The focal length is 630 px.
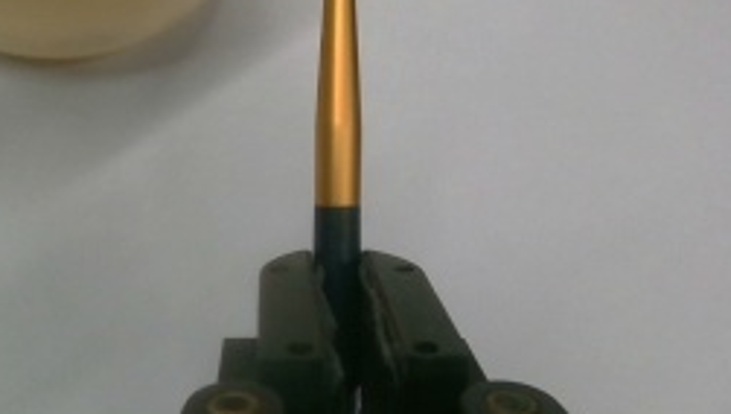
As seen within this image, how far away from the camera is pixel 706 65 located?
9.38 inches

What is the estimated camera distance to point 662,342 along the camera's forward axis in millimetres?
194

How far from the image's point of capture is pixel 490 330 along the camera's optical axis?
0.18 metres

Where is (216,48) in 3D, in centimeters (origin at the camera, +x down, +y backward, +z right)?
(-4.5, -18.0, -4.3)

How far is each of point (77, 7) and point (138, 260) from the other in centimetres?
6.1

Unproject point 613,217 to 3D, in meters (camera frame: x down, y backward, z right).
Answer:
(0.004, -0.204, 0.074)

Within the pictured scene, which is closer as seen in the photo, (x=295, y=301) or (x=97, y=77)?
(x=295, y=301)

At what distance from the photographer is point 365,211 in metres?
0.18

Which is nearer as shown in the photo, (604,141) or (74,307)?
(74,307)

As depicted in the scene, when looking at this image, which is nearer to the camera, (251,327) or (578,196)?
(251,327)

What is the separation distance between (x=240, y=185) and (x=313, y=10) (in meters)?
0.06

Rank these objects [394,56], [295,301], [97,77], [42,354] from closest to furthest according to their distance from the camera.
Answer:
[295,301] → [42,354] → [97,77] → [394,56]

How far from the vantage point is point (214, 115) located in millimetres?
172

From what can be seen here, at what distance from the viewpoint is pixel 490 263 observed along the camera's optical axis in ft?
0.60

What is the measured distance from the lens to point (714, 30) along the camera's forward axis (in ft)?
0.81

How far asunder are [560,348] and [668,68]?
10.9cm

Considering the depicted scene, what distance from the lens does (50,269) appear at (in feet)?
0.47

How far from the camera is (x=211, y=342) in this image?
0.15m

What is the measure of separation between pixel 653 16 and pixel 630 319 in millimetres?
110

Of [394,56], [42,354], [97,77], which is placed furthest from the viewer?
[394,56]

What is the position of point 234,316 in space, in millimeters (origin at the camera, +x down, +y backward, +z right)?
(28, -155, -33)

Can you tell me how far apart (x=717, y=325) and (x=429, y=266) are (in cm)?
9.3

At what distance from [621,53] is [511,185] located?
0.226 feet
